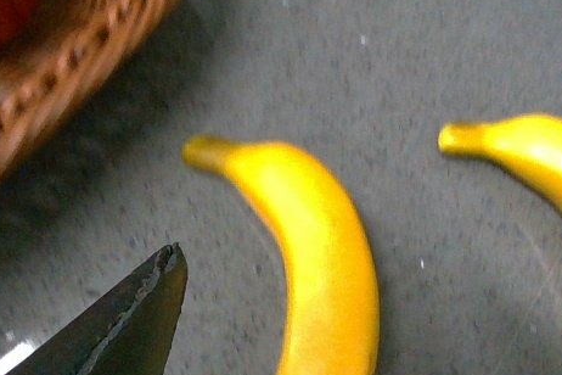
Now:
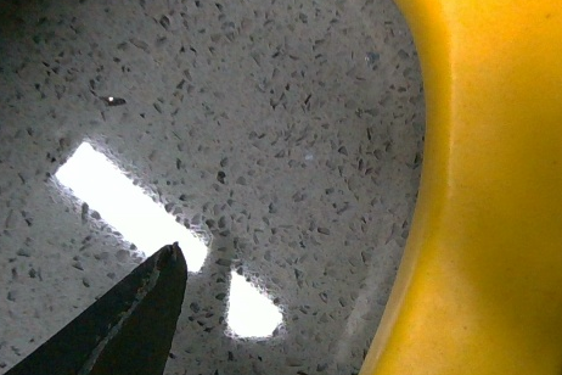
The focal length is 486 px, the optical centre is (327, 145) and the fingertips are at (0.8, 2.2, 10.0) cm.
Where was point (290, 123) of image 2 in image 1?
[204, 309]
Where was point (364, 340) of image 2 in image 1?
out of view
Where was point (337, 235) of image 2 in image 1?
out of view
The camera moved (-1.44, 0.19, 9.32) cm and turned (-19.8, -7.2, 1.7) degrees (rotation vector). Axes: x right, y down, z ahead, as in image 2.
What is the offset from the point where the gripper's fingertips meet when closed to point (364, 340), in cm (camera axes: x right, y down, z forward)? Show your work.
Same point in image 1: out of view, so can't triangulate
Depth by eye ≈ 12.1 cm
Right of the camera = (x − centre x) × depth ÷ focal length = (364 − 327) × 12.1 ÷ 486 = 0.9 cm
Down from the camera = (y − centre y) × depth ÷ focal length = (340 − 145) × 12.1 ÷ 486 = 4.9 cm
From the fingertips = (right, down, depth) − fingertips = (0.9, 4.9, 12.1) − (0.8, 2.2, 10.0) = (0.1, 2.7, 2.1) cm
Would closing now pinch that exact spot? no
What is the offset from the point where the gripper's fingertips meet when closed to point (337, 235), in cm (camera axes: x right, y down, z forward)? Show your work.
Same point in image 1: out of view, so can't triangulate
Depth by eye ≈ 12.4 cm
Right of the camera = (x − centre x) × depth ÷ focal length = (337 − 327) × 12.4 ÷ 486 = 0.3 cm
Down from the camera = (y − centre y) × depth ÷ focal length = (235 − 145) × 12.4 ÷ 486 = 2.3 cm
From the fingertips = (right, down, depth) − fingertips = (0.3, 2.3, 12.4) − (0.8, 2.2, 10.0) = (-0.5, 0.1, 2.4) cm
Would closing now pinch that exact spot? no
